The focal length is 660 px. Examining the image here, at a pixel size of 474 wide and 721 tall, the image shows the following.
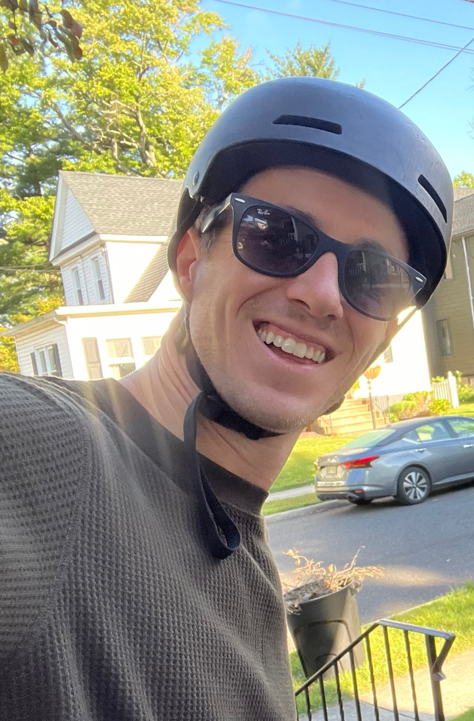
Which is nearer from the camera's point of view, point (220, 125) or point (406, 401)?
point (220, 125)

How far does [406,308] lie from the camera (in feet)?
5.60

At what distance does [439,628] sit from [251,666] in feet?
14.1

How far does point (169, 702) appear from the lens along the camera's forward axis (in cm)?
98

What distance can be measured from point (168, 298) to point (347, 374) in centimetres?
1946

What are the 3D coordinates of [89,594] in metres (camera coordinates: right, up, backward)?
(-0.20, -0.32, -0.89)

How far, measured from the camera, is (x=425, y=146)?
178 centimetres

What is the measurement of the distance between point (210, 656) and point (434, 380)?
23970mm

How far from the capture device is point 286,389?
1.43 meters

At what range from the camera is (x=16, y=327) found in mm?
23384

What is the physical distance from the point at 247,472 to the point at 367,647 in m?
2.57

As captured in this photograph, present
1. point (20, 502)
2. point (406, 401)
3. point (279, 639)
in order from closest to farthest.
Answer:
point (20, 502) < point (279, 639) < point (406, 401)

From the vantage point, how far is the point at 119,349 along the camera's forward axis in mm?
20533

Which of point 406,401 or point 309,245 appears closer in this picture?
point 309,245

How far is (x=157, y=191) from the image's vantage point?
2332cm

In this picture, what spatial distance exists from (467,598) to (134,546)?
5270mm

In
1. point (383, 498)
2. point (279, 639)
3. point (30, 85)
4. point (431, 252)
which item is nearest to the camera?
point (279, 639)

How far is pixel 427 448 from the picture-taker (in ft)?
36.4

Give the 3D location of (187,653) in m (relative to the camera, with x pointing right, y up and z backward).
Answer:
(-0.08, -0.45, -1.02)

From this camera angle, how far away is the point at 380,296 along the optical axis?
5.02 feet

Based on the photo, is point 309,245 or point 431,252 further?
point 431,252

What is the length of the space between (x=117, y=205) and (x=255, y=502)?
22003 millimetres

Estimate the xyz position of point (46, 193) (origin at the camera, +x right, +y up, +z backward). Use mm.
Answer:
(-8348, 7331, -29079)
